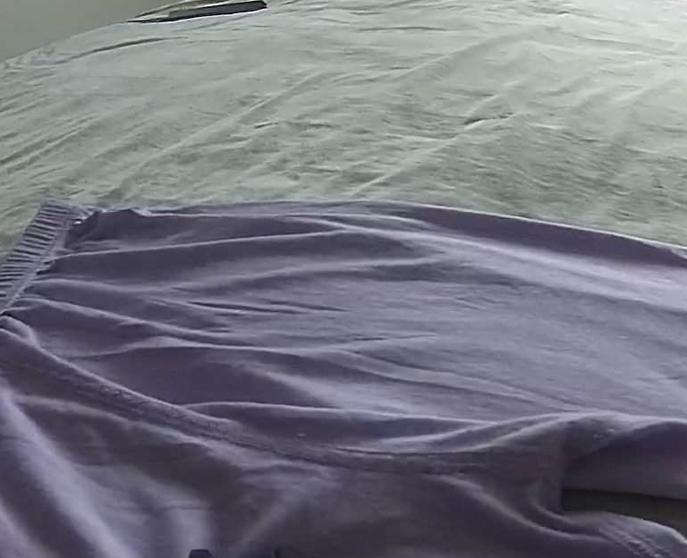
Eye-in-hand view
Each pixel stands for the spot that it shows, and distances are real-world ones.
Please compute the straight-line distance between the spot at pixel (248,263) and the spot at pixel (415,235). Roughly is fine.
Around 0.07 m.
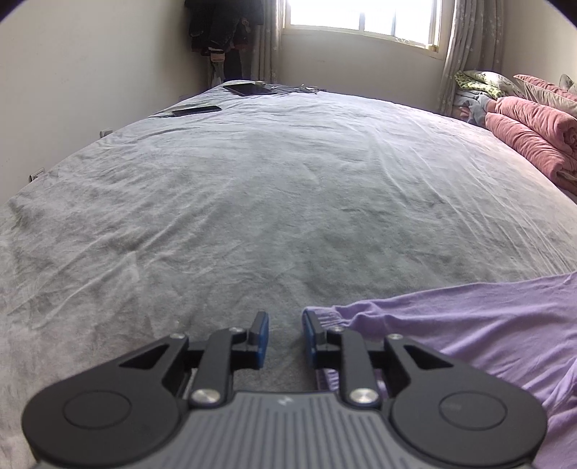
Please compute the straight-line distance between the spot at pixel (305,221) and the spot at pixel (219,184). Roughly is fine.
Around 0.14 m.
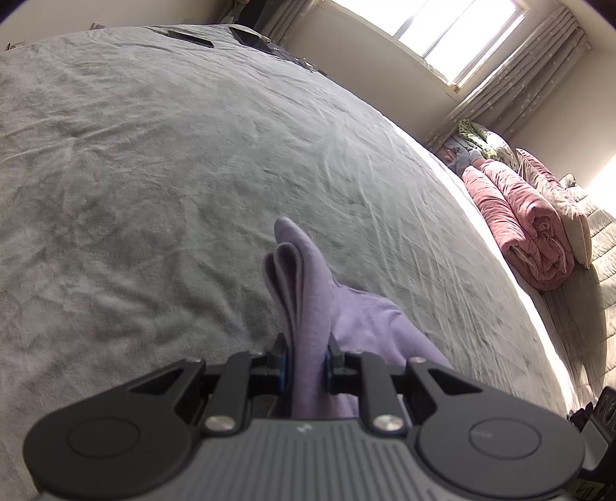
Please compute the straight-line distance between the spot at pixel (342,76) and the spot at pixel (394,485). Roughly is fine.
Around 2.59 m.
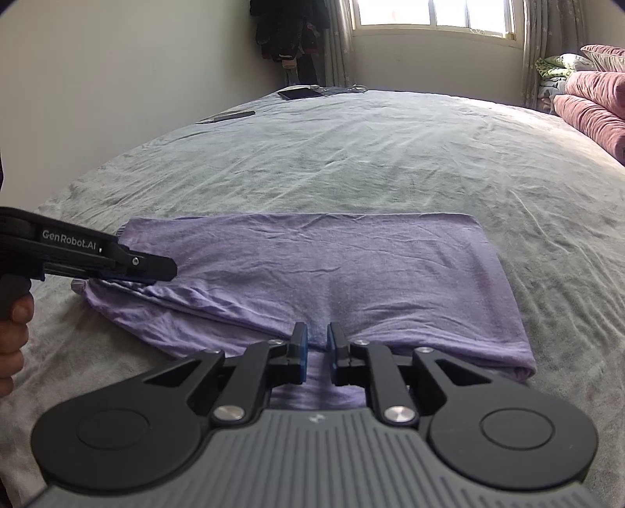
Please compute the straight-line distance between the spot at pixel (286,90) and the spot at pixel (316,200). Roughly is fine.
Around 1.34 m.
